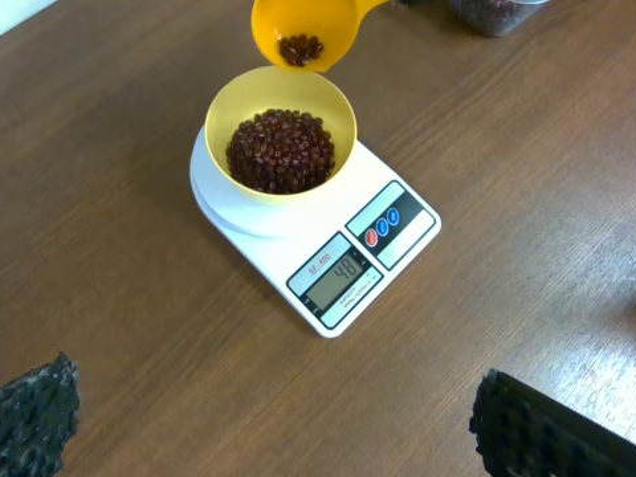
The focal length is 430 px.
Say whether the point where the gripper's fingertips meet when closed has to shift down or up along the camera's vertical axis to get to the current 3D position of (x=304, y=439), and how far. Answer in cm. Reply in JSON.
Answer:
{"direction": "down", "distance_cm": 12.7}

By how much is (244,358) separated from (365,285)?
12.0cm

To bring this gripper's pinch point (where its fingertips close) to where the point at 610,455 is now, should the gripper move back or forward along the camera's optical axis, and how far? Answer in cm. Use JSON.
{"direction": "back", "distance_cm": 2.9}

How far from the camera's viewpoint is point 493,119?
462mm

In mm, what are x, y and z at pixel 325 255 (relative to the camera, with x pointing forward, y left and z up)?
(373, -5, -14)

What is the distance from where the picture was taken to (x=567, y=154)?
1.493ft

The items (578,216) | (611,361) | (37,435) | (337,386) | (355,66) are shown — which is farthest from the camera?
(355,66)

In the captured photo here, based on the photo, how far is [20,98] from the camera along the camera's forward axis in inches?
16.77

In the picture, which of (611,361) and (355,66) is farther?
(355,66)

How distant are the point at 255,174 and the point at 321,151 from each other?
0.200 ft

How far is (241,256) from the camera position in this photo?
0.389 metres

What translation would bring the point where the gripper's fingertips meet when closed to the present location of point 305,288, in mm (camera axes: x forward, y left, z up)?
(268, 3, -8)

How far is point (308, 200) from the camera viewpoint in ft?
1.203

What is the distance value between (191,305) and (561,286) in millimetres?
333

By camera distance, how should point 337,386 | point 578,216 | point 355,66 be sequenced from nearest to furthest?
point 337,386
point 578,216
point 355,66

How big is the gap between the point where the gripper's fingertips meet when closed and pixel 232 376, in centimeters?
27.9

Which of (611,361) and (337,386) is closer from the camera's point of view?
(337,386)

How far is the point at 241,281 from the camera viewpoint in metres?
0.381

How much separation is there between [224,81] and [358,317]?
28.2 centimetres

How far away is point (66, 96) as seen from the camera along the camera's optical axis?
431 millimetres

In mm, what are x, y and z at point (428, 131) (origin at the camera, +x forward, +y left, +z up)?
(451, -112, 109)

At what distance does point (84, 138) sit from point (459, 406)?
42.9 centimetres

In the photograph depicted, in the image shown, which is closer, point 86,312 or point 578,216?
point 86,312

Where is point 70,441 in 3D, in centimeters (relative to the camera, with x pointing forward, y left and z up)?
(32.5, 19.7, -16.3)

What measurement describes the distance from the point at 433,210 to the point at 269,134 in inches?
6.75

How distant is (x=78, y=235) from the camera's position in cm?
38.2

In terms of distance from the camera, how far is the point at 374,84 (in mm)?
466
